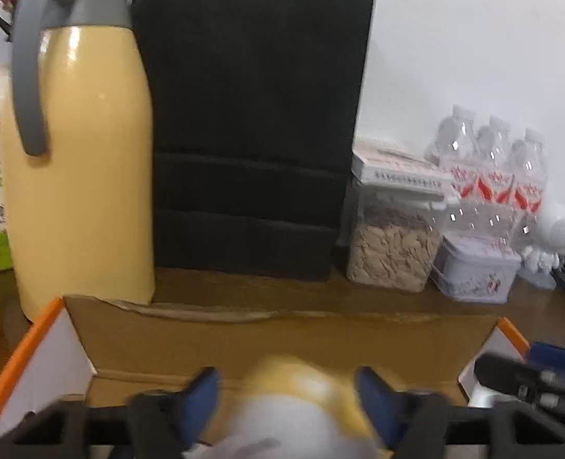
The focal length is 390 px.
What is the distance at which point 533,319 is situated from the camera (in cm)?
40.8

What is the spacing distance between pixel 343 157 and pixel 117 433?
1.147 feet

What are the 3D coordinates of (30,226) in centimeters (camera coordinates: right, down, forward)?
(-19.5, -0.8, 25.5)

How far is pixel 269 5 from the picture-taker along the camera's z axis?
0.344m

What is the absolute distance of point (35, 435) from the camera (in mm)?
68

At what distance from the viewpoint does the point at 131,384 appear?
24.7 centimetres

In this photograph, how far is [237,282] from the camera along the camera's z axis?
1.372ft

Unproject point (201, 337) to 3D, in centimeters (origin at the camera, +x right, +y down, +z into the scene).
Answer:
(-5.4, 7.1, 24.5)

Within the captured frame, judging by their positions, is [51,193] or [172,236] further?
[172,236]

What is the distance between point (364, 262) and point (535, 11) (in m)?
0.475

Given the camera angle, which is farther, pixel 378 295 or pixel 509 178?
pixel 509 178

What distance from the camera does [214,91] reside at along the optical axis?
1.233ft

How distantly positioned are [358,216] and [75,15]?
1.088 ft

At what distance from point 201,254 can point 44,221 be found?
0.198 metres

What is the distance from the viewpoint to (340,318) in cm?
24.7

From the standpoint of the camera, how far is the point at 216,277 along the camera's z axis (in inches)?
16.53

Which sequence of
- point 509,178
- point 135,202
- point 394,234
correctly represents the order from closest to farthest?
point 135,202, point 394,234, point 509,178

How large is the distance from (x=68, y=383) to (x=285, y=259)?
0.270 meters

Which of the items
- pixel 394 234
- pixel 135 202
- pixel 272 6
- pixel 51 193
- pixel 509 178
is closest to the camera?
pixel 51 193

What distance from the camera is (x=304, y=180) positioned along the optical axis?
40.0 centimetres

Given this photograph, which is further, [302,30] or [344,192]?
[344,192]

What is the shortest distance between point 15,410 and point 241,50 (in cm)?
35.8

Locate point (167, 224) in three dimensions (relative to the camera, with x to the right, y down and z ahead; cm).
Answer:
(-12.7, -0.7, 41.4)
